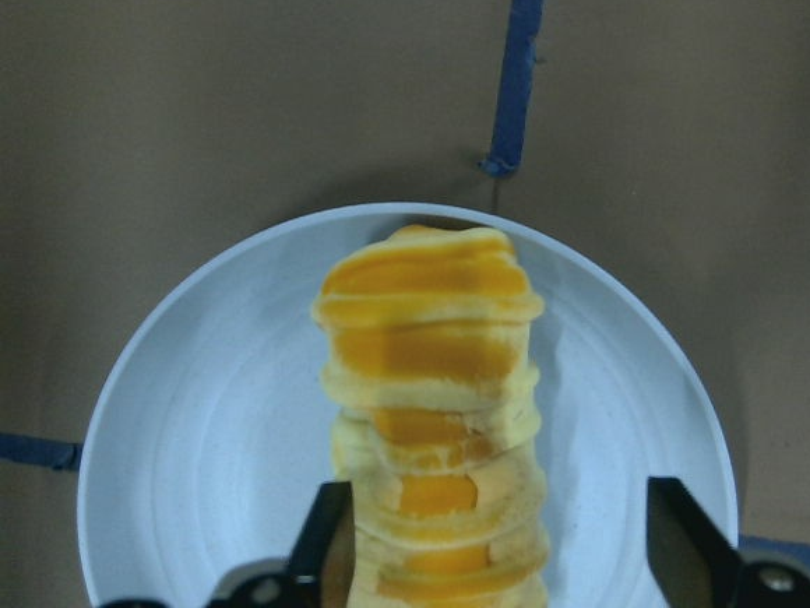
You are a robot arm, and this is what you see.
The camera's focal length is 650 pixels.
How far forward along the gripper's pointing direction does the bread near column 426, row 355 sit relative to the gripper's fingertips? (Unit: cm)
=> Around 1.7 centimetres.
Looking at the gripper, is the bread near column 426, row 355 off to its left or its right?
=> Left.
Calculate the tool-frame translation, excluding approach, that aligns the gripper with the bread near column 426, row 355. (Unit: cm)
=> 1.8 centimetres to the left, then 3.4 centimetres up.
